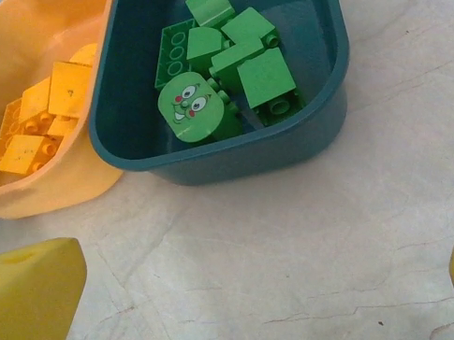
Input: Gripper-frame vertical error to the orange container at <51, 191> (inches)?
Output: 3.2 inches down
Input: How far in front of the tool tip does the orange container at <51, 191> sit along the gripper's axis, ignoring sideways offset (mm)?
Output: 129 millimeters
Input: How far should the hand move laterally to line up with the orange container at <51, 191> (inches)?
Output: 5.6 inches to the left
